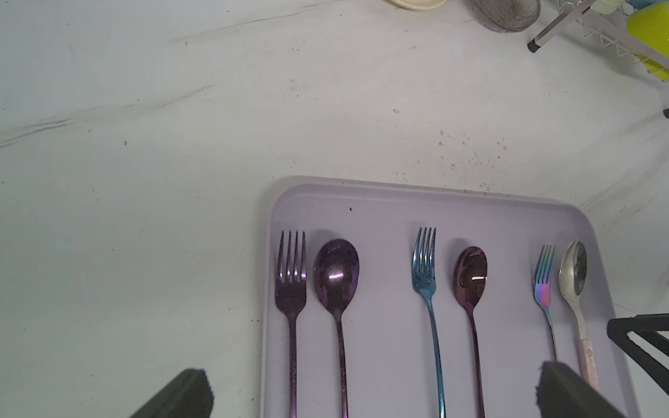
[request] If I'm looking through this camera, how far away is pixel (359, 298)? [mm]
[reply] It's 288 mm away.
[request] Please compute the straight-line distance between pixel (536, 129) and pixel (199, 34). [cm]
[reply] That's roughly 40.9 cm.
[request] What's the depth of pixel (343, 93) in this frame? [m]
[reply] Depth: 0.336 m.
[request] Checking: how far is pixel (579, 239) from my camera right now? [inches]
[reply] 14.5 in.
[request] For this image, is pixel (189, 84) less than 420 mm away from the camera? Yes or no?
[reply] Yes
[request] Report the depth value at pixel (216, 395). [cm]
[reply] About 24.2 cm.
